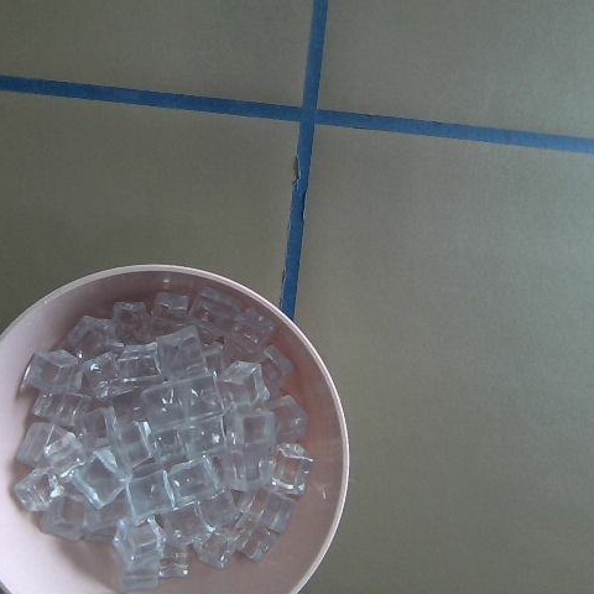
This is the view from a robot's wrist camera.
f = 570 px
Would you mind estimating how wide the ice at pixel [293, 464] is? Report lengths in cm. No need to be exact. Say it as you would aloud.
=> Two centimetres
